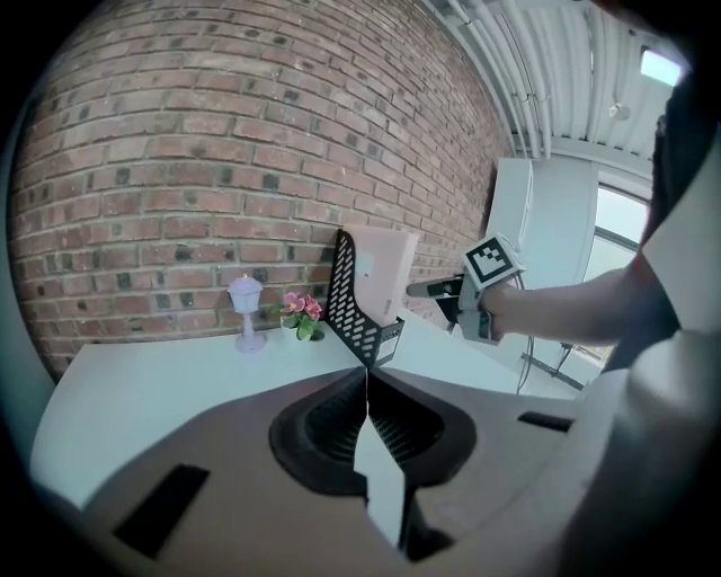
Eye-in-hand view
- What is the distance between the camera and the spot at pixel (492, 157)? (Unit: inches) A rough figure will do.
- 39 inches
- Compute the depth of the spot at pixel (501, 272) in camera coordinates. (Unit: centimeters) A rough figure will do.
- 19 centimeters
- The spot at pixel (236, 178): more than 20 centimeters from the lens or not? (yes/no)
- yes
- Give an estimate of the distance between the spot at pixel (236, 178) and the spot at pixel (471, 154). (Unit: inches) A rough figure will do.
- 48 inches
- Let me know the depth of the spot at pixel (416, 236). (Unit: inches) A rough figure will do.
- 13 inches
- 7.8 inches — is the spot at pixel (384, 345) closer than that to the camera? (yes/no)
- no
